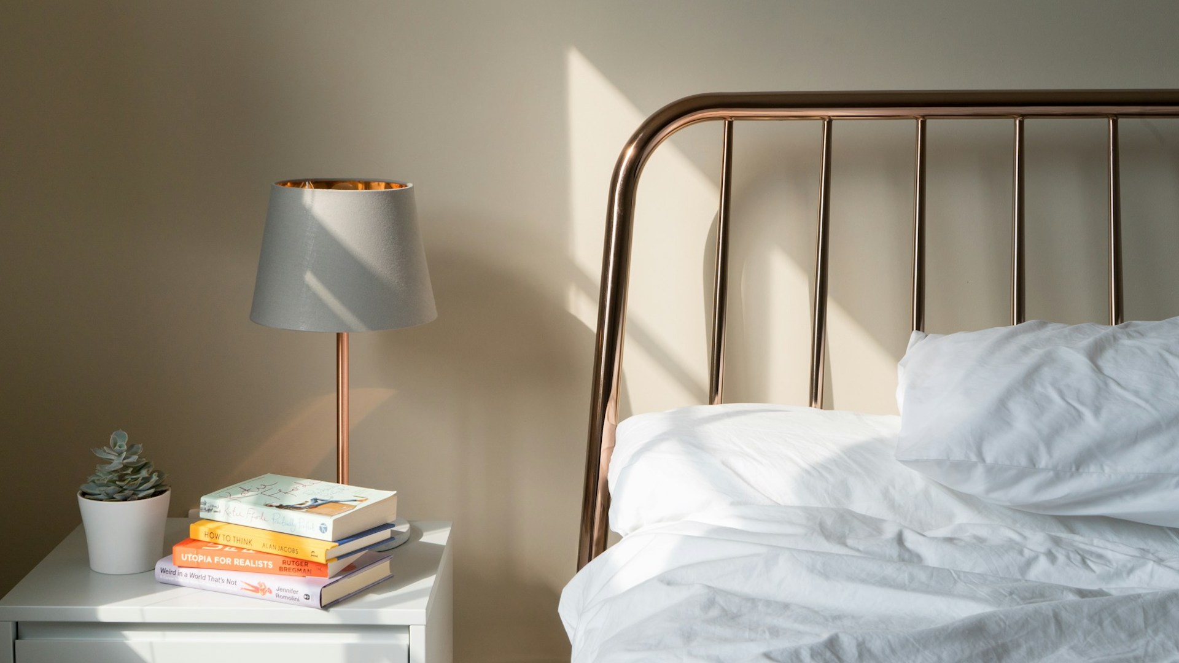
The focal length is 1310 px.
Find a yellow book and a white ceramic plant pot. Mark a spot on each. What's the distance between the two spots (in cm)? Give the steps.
Yellow book: at (288, 539), depth ~ 139.3 cm
White ceramic plant pot: at (124, 532), depth ~ 143.9 cm
Offset across the image ~ 19.1 cm
Depth offset = 143.9 - 139.3 = 4.6 cm
Total distance = sqrt(offset across the image**2 + depth offset**2) = sqrt(19.1**2 + 4.6**2) = 19.6 cm
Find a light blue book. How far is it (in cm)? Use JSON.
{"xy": [299, 507], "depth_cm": 143.0}
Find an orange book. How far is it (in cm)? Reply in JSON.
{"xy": [250, 560], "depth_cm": 139.9}
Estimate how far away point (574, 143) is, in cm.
172.9
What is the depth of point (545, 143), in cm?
172.8
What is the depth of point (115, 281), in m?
1.72
